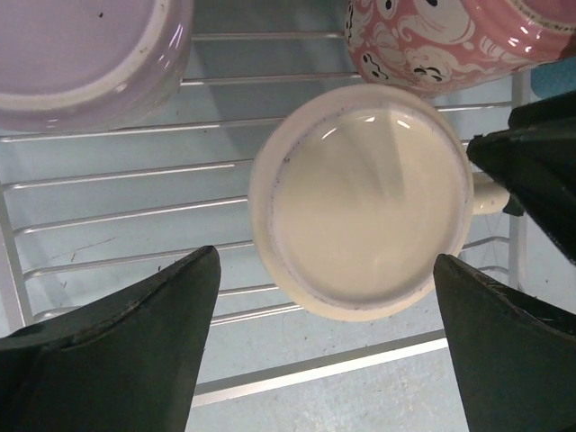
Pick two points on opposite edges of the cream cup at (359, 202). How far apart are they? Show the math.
Actual size ≈ 9.9 cm
Edge pixels: (283, 290), (437, 112)
Size in pixels = √((437 - 283)² + (290 - 112)²) = 235 px
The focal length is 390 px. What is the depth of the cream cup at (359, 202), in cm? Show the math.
Distance from the camera = focal length · actual size / size in pixels = 390 · 9.9 / 235 = 16.4 cm
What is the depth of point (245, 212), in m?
0.276
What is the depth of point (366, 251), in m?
0.166
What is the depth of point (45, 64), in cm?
12.1
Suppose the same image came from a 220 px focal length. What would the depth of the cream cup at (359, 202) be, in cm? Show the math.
Distance from the camera = focal length · actual size / size in pixels = 220 · 9.9 / 235 = 9.3 cm
